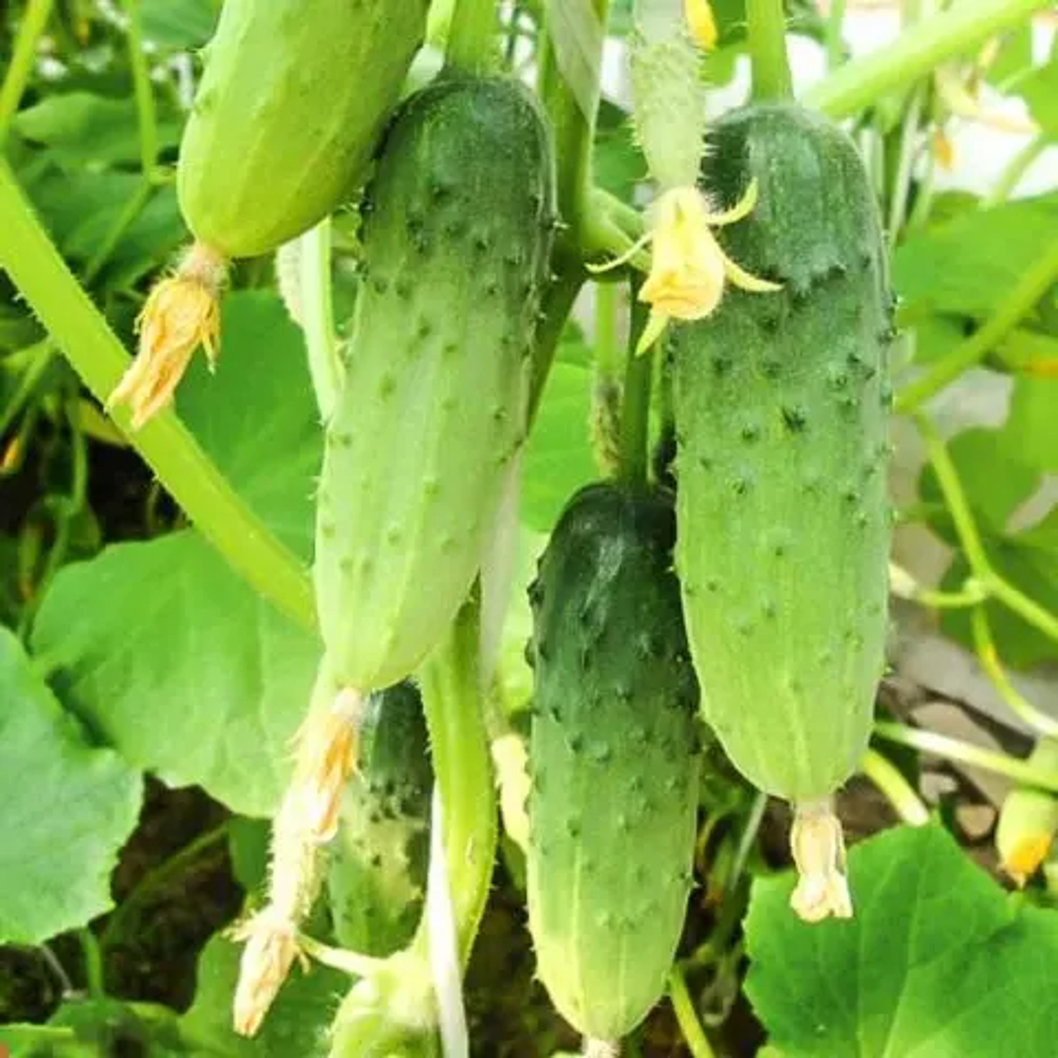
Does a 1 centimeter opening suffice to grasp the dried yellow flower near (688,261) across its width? no
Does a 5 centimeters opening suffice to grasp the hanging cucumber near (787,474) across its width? yes
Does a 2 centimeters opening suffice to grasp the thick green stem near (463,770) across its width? yes
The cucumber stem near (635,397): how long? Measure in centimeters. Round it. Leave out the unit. 3
